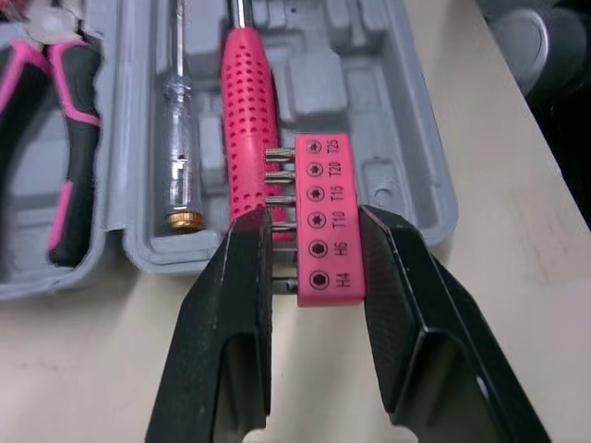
(1) checking depth order, the screwdriver at pixel (177, 112) or the pink bit holder at pixel (327, 216) nearer the camera?
Solution: the pink bit holder
(2) Depth-wise, which is further back, the point at (361, 273) or the point at (172, 77)?
Solution: the point at (172, 77)
(3) Let me know the depth of the point at (226, 15). No need to be exact.
Solution: approximately 165 millimetres
(4) Between the screwdriver at pixel (177, 112) and the pink bit holder at pixel (327, 216), how far is it? No need to be exact.
Solution: approximately 94 millimetres
